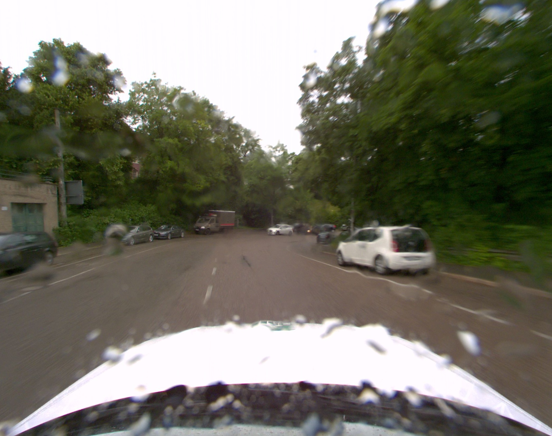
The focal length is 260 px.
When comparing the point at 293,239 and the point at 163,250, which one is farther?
the point at 293,239

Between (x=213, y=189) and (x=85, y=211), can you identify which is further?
(x=213, y=189)

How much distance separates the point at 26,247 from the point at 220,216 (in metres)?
24.7

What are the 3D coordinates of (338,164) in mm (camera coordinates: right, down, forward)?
(5177, -4365, 22041)

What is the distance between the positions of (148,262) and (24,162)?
569 inches

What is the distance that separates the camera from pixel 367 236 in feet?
28.1

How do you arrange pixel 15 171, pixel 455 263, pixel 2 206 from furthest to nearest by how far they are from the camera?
1. pixel 15 171
2. pixel 2 206
3. pixel 455 263

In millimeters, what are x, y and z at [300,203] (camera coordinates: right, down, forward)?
(4600, -2571, 49851)

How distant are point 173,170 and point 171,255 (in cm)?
2001

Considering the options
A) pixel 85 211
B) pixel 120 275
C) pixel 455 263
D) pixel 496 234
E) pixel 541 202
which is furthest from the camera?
pixel 85 211

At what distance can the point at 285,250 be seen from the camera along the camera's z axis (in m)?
16.3

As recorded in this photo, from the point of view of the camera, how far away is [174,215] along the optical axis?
3187 cm

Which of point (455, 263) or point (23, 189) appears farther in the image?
point (23, 189)

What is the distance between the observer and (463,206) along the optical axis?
1067 centimetres

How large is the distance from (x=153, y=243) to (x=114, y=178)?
8.49 meters

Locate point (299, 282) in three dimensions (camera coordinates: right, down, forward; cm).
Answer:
(60, 166, 679)

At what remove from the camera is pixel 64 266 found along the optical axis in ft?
33.8

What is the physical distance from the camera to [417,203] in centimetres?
1241

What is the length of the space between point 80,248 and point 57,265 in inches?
263

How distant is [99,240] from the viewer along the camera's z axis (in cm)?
2069

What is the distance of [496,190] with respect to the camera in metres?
11.9

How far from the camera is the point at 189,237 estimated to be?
27.2 metres

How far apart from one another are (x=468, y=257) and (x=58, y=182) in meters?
23.8
